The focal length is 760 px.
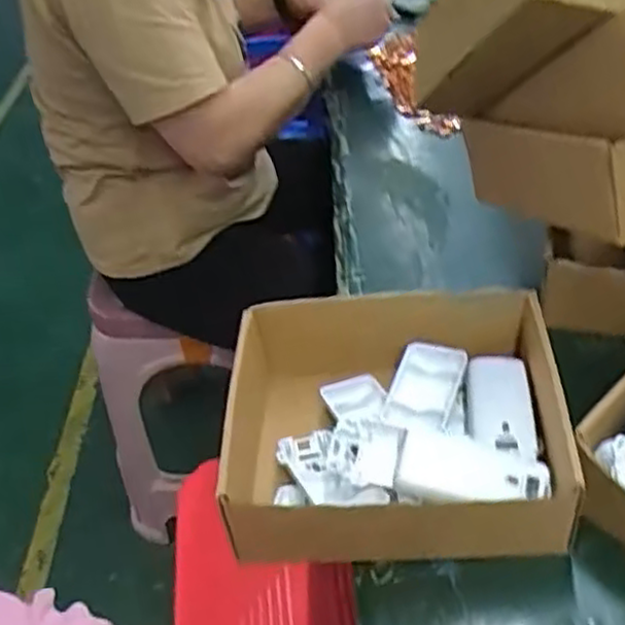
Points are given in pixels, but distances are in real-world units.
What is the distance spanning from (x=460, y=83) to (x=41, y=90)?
619 millimetres

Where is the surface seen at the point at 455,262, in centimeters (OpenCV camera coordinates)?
(12.8, -4.5, 67.9)

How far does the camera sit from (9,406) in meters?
1.655

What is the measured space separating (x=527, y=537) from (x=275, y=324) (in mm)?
228

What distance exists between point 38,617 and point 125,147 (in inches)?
25.78

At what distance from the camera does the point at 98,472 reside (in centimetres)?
156.6

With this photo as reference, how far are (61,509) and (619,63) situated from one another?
55.11 inches

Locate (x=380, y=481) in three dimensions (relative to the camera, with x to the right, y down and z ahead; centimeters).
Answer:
(4.2, 10.5, 46.7)

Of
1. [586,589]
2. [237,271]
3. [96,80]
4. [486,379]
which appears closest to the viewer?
[586,589]

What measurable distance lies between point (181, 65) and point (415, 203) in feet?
1.001

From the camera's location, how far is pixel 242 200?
102.9 cm

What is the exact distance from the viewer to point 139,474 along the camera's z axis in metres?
1.308

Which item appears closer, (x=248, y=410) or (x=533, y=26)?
(x=533, y=26)

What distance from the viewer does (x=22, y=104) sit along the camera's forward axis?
81.95 inches

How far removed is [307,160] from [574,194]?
72.0 centimetres

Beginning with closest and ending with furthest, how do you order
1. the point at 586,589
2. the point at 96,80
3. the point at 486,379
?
the point at 586,589
the point at 486,379
the point at 96,80

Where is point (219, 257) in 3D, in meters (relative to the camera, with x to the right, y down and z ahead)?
(-0.138, -0.081, 1.160)

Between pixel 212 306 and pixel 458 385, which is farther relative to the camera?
pixel 212 306

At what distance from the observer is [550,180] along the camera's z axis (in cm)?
53.9

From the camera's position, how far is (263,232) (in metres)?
1.115

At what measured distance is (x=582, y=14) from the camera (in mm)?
422

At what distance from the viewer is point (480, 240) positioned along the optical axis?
646mm

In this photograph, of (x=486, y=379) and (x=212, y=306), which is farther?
(x=212, y=306)
